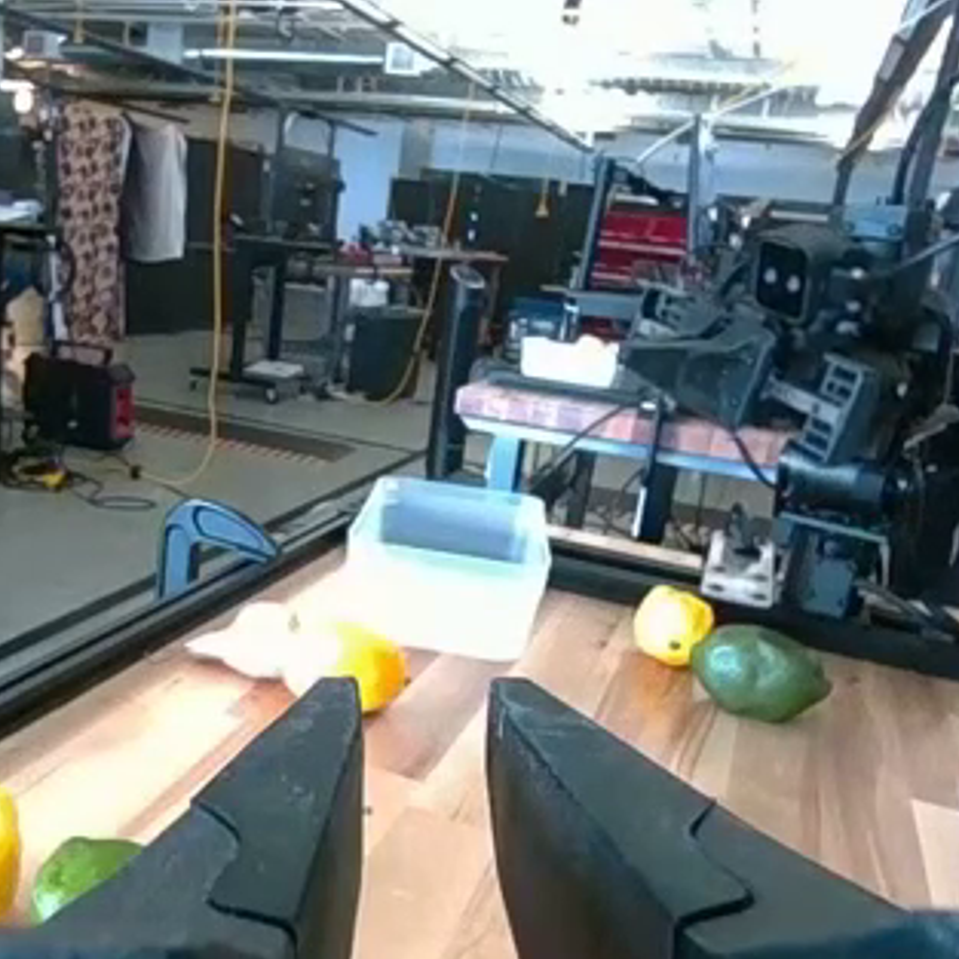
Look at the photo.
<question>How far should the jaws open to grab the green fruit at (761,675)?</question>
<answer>~5.0 centimetres</answer>
